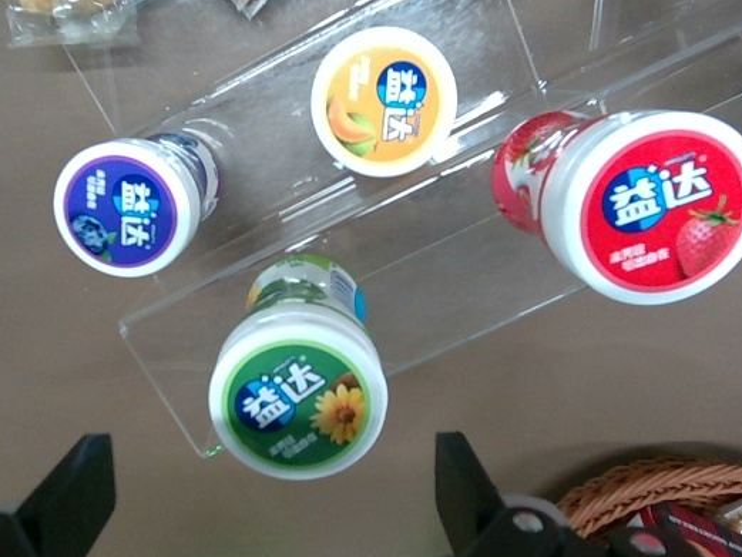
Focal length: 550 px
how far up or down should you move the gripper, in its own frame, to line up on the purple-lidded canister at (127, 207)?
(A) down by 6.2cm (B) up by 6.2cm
(B) up by 6.2cm

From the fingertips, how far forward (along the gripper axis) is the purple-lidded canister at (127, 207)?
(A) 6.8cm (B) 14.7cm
(A) 6.8cm

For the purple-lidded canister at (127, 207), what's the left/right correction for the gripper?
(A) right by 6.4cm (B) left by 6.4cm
(B) left by 6.4cm

